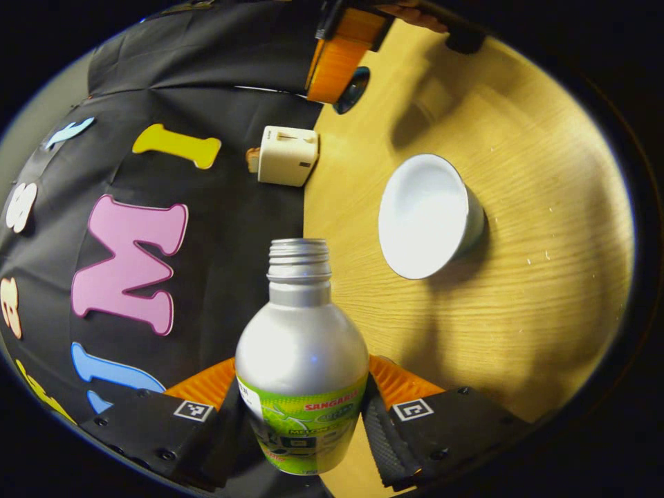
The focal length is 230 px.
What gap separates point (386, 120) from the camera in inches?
10.80

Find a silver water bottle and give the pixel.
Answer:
(300, 332)

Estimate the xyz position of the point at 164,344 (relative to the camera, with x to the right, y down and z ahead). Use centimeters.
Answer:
(-38.0, 25.6, 35.7)

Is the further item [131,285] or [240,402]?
[131,285]

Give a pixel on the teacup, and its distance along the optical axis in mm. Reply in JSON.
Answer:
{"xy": [428, 216], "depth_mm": 136}

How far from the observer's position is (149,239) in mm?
414

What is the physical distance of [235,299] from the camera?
1.658ft

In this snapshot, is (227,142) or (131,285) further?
(227,142)

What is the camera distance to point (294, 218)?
700 millimetres

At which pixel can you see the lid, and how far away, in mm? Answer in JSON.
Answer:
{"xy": [353, 90], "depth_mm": 142}

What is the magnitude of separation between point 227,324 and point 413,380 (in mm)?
500

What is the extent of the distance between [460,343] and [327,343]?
11.7cm

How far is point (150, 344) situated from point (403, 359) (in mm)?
526

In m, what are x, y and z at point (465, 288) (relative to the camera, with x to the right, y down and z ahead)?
(0.100, 0.032, 0.141)

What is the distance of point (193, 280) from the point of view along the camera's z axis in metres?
0.459

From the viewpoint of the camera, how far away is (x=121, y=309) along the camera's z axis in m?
0.321

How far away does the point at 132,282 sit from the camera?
35.8cm

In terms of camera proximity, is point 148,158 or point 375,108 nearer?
point 375,108

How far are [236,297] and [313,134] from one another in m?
0.605

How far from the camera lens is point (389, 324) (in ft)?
0.735
